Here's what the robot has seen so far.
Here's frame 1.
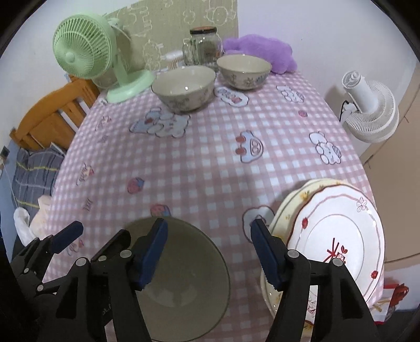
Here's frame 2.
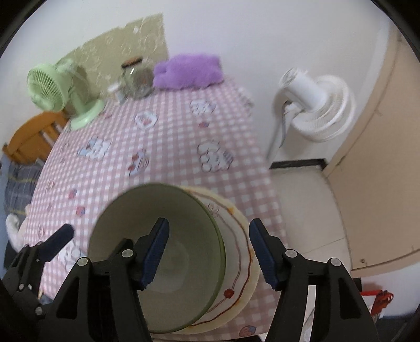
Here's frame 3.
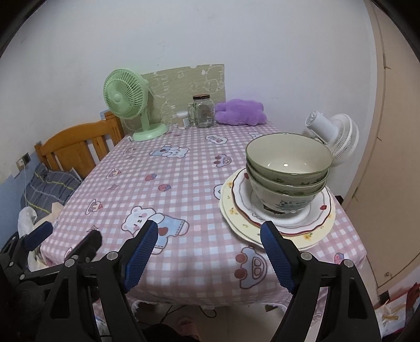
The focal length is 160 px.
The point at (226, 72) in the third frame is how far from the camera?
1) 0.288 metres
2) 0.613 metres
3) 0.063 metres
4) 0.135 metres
2
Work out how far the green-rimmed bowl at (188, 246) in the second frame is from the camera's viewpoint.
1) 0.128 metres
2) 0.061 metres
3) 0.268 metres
1
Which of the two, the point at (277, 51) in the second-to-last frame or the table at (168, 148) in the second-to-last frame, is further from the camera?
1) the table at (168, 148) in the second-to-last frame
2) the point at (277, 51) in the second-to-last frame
2
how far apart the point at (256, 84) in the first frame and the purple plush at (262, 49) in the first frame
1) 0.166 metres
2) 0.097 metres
1
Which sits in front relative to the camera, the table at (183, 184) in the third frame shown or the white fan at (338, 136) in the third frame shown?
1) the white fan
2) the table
2
